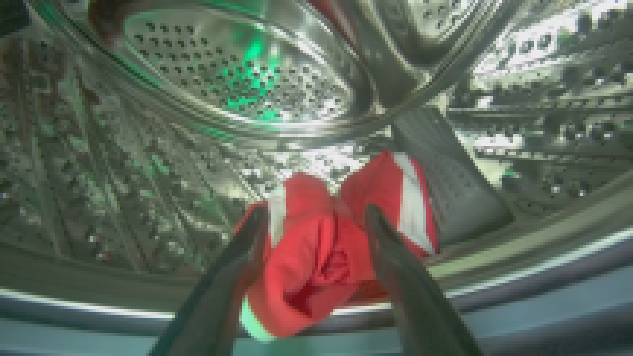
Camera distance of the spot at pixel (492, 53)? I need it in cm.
About 22.6 centimeters

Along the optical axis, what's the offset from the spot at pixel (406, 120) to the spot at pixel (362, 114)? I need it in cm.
About 5.6 centimeters

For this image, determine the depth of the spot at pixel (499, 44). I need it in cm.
About 22.0 centimeters

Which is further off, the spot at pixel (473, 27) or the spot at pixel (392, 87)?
The spot at pixel (392, 87)

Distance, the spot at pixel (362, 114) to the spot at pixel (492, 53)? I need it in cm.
About 14.4 centimeters

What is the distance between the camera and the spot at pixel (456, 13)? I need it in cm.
About 23.0 centimeters

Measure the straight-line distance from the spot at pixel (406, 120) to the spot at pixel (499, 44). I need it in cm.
About 10.7 centimeters

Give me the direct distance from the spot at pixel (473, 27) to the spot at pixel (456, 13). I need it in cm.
About 2.1 centimeters

